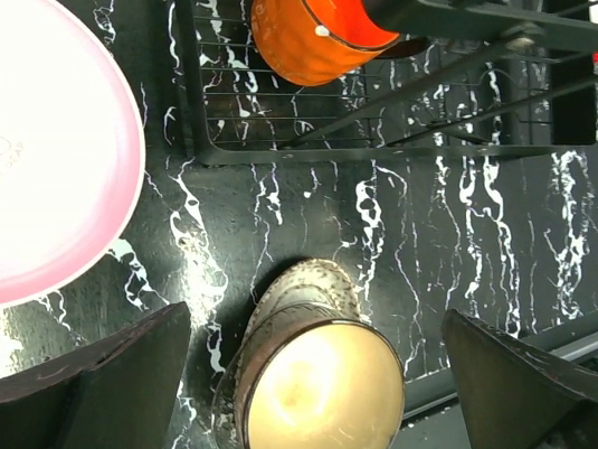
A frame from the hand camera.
The correct sideways move for the gripper to line up with the pink plate at (56, 138) is to the left.
The displacement taking the orange cup at (314, 31) to the pink plate at (56, 138), expressed in the camera's left/right, up/down and forward/back, is 0.168 metres left, 0.057 metres down and 0.022 metres forward.
